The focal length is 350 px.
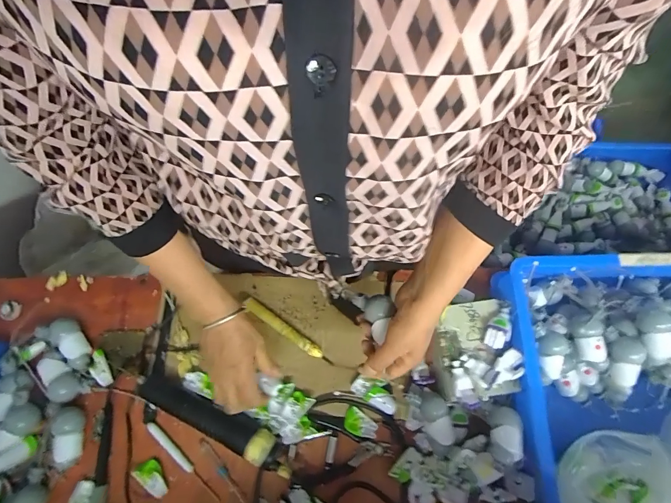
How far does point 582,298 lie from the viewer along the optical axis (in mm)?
492

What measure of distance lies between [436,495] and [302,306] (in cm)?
29.8

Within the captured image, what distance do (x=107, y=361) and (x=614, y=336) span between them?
2.242 feet

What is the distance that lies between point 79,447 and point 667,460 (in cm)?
71.2

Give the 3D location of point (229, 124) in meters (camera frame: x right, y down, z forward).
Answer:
(-0.043, -0.052, 0.142)

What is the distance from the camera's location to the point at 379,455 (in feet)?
1.537

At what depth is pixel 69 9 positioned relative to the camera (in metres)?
0.110

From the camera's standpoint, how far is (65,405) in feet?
1.503

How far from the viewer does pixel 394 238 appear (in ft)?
0.744

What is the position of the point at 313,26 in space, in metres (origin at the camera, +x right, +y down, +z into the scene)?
(-0.008, -0.079, 0.123)

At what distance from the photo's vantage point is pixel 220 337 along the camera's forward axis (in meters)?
0.401

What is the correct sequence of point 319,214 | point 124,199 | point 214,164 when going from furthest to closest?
point 124,199, point 319,214, point 214,164

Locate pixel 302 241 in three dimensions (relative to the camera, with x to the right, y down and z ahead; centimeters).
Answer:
(-2.2, -0.7, 23.4)

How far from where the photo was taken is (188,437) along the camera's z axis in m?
0.470

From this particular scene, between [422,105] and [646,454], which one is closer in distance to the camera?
[422,105]

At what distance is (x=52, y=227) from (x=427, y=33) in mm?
942

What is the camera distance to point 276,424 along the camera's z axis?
1.535ft

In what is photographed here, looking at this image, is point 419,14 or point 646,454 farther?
point 646,454

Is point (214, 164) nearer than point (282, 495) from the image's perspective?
Yes

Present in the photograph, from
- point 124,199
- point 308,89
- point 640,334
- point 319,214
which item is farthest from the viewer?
point 640,334

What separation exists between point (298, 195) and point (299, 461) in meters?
0.408

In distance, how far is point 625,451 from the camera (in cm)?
42.5
